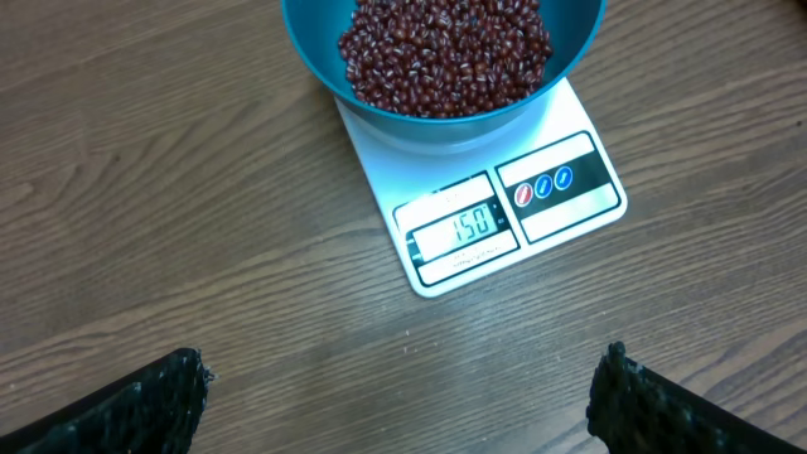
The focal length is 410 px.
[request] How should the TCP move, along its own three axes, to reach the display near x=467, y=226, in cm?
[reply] Move the gripper 4.1cm right, 4.4cm down and 16.9cm forward.
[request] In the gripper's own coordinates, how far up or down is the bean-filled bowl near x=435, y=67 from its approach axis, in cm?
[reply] It's 5.1cm up in the gripper's frame.
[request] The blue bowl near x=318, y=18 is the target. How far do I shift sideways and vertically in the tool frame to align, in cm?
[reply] Shift 5.1cm left and 7.8cm up.
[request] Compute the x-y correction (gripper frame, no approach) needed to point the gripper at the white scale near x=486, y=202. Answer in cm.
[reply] Go 5.3cm right and 3.0cm down.
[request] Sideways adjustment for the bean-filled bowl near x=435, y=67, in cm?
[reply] Something like 1.9cm right.
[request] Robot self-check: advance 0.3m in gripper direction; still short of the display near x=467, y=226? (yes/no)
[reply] no
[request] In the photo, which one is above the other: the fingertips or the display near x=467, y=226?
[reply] In the photo, the display near x=467, y=226 is above the fingertips.
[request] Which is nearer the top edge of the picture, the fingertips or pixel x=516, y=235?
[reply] Pixel x=516, y=235 is closer to the top edge than the fingertips.
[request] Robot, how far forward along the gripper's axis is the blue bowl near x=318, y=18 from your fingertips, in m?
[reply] The blue bowl near x=318, y=18: 0.203m.
